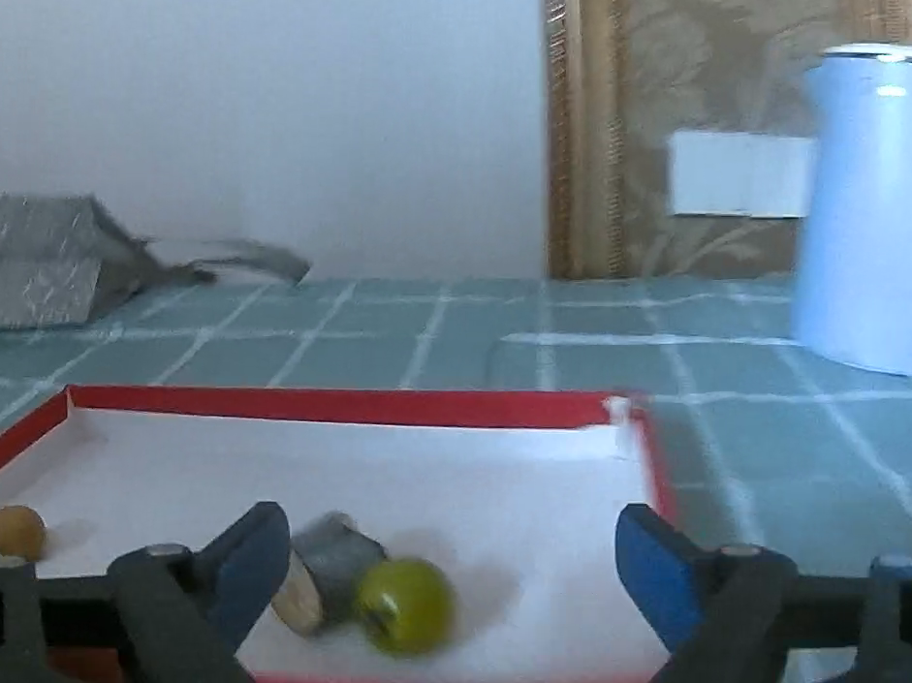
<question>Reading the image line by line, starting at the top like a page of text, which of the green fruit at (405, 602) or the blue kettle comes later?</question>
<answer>The green fruit.</answer>
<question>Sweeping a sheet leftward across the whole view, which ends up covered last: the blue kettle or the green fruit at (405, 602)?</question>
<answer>The green fruit.</answer>
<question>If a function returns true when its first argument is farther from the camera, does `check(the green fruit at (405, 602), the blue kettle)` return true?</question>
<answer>No.</answer>
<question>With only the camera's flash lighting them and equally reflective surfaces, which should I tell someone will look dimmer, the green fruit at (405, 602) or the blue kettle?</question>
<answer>The blue kettle.</answer>
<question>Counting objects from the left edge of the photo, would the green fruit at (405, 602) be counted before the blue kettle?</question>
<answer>Yes.</answer>
